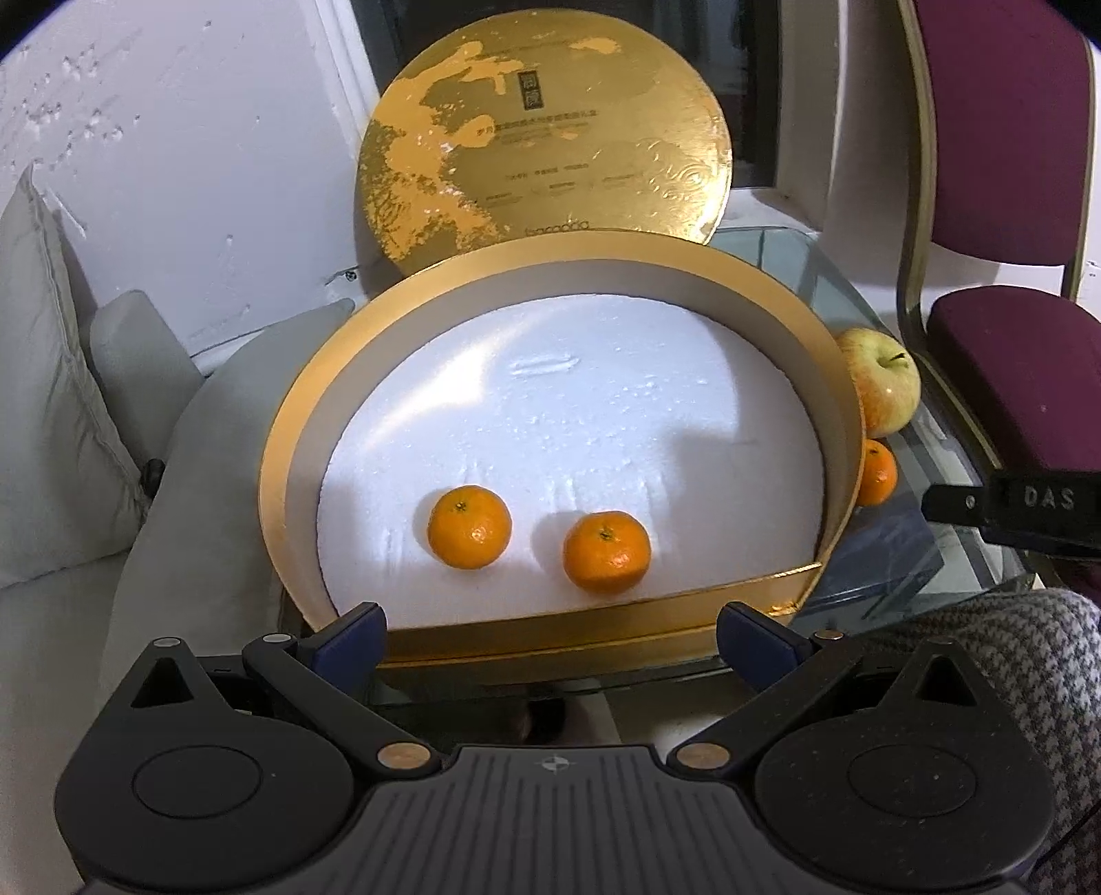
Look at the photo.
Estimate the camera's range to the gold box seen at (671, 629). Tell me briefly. I'd say 221 mm.
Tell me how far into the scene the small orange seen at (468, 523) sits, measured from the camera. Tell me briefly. 269 mm, roughly.
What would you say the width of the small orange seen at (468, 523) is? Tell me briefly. roughly 45 mm
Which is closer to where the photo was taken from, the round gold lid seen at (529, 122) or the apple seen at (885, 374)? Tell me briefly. the apple
